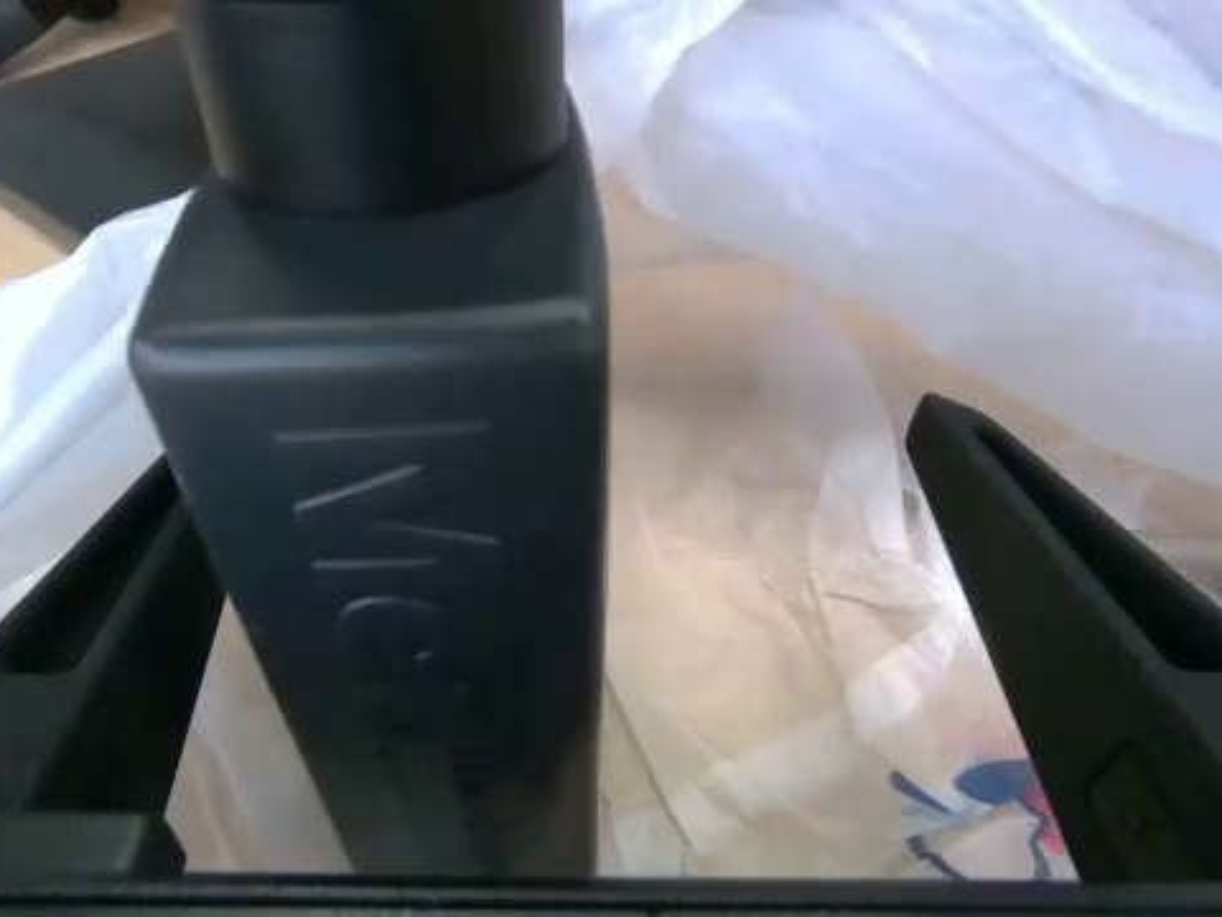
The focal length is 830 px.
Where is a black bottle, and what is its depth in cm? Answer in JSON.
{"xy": [372, 329], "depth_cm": 5.2}
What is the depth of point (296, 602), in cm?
6.7
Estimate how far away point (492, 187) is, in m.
0.06
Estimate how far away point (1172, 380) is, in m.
0.13
